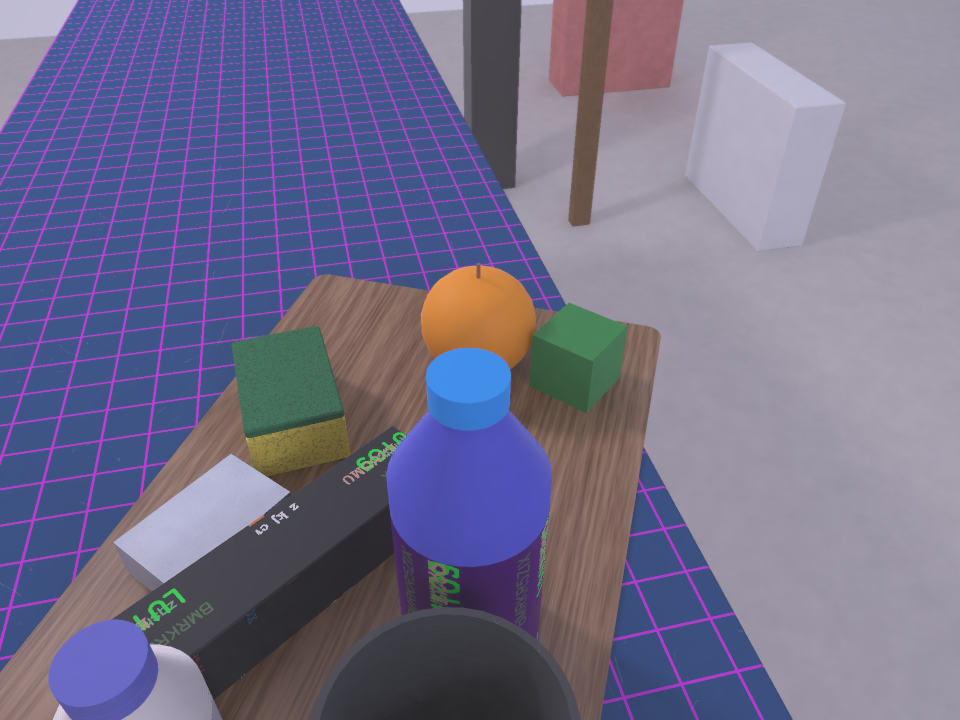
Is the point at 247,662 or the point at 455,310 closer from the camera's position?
the point at 247,662

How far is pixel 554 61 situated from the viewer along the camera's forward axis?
3.460 m

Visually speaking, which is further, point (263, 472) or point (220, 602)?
point (263, 472)

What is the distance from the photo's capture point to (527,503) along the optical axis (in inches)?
11.29

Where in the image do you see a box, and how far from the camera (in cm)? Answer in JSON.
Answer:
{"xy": [276, 570], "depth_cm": 35.9}

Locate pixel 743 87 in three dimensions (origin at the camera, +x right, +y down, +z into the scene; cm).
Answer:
(81.1, -83.8, 237.9)

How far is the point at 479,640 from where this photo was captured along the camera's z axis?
281mm

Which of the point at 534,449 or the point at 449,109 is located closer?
the point at 534,449

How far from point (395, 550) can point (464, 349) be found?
9.4 cm

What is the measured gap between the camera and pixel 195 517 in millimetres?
403

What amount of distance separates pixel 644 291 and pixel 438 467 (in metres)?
2.063

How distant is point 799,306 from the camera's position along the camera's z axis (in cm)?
221.1

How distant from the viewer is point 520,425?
0.969 feet

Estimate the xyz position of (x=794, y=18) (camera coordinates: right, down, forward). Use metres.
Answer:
(1.765, -1.916, 4.340)

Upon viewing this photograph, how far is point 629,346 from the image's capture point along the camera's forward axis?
0.553 metres

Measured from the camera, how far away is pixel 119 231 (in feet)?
2.224

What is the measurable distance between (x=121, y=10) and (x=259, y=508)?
1.086 metres

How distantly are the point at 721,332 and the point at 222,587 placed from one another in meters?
1.936
